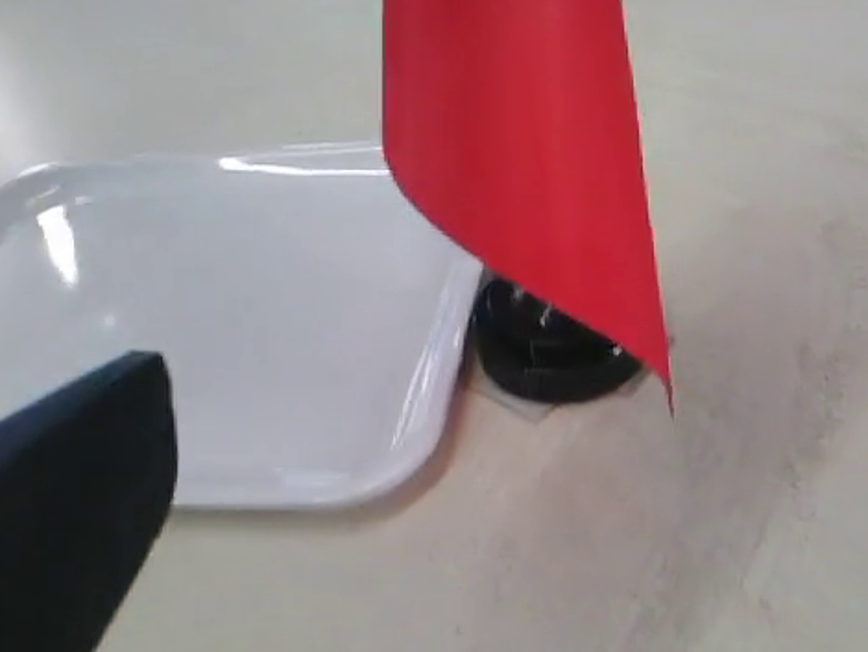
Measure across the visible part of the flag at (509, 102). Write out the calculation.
Actual size ≈ 5.7 cm
Opposite edges: (382, 119), (635, 87)
Size in the image = √((635 - 382)² + (119 - 87)²) = 255 px
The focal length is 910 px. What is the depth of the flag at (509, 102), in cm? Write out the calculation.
Depth = focal length · actual size / size in the image = 910 · 5.7 / 255 = 20.3 cm
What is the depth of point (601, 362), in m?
0.31
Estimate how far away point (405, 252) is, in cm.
39.5
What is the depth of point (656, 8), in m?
0.57
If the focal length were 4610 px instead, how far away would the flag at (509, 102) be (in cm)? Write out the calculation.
Depth = focal length · actual size / size in the image = 4610 · 5.7 / 255 = 103.0 cm
